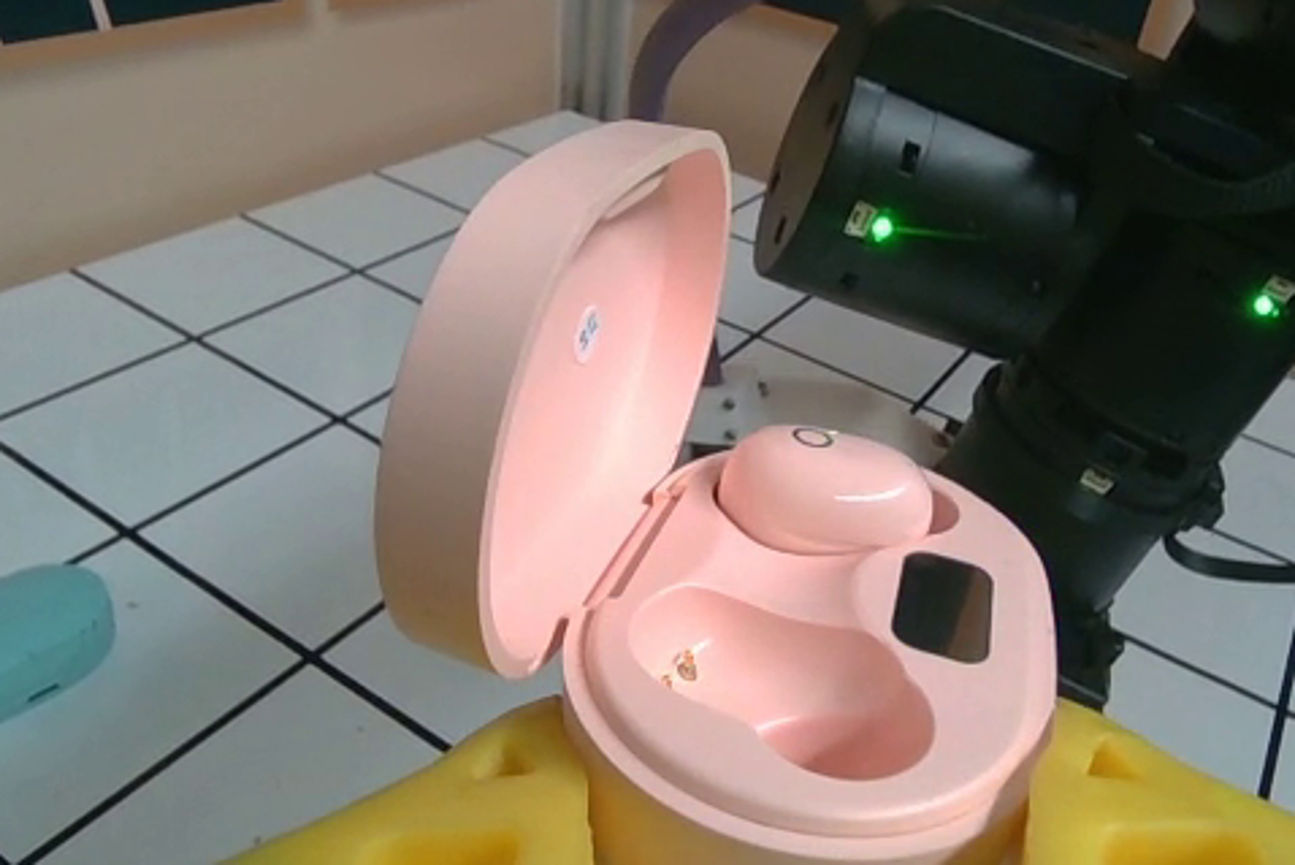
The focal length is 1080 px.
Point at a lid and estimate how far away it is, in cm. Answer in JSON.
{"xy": [548, 516], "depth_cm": 10.5}
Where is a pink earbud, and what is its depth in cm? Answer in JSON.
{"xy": [808, 489], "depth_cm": 10.3}
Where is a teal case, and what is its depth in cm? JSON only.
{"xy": [12, 641], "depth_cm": 32.6}
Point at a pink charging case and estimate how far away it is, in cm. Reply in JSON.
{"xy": [808, 733], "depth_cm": 8.7}
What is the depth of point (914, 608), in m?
0.092
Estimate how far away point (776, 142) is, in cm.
83.0
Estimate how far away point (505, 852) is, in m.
0.070
